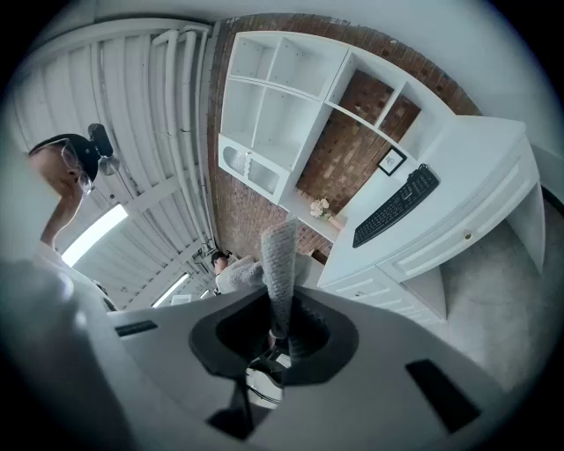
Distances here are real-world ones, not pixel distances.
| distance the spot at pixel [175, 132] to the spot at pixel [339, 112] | 1.507 m |
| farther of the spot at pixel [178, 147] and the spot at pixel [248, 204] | The spot at pixel [248, 204] |
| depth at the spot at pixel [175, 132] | 1.007 m |
